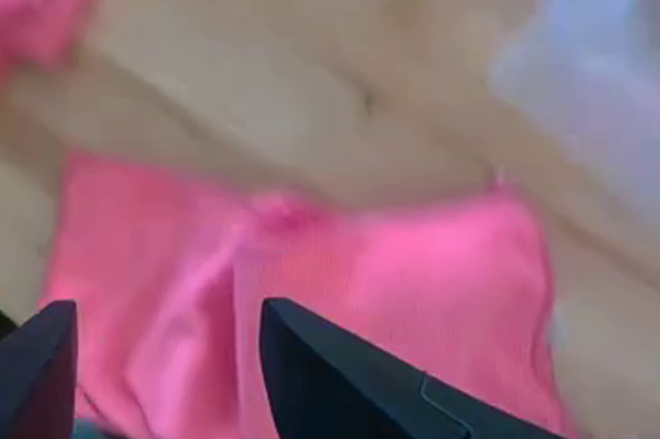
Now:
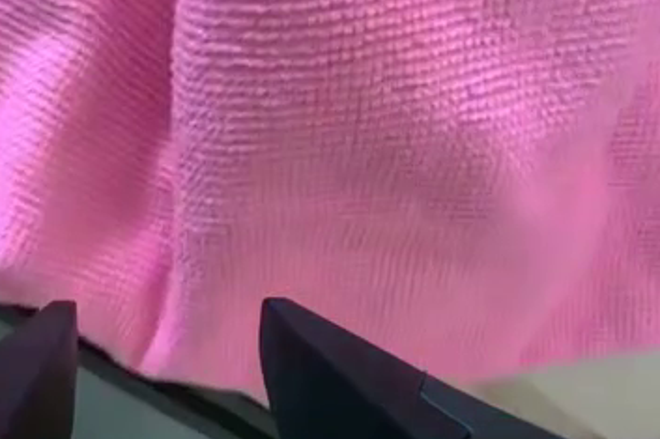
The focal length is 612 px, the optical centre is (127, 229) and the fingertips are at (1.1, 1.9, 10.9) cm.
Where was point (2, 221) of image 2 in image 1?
[168, 419]
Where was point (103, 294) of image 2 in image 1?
out of view
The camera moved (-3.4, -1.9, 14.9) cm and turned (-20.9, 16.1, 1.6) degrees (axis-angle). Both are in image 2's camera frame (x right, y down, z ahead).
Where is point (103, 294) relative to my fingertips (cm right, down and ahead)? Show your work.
Match in image 1: out of view, so can't triangulate
Estimated depth ≈ 14.3 cm
Right of the camera = (x - centre x) × depth / focal length = (103 - 127) × 14.3 / 612 = -0.6 cm
Down from the camera = (y - centre y) × depth / focal length = (294 - 229) × 14.3 / 612 = 1.5 cm
Offset = (right, down, depth) - fingertips = (-0.6, 1.5, 14.3) - (1.1, 1.9, 10.9) = (-1.7, -0.4, 3.4) cm
Between the fingers? no
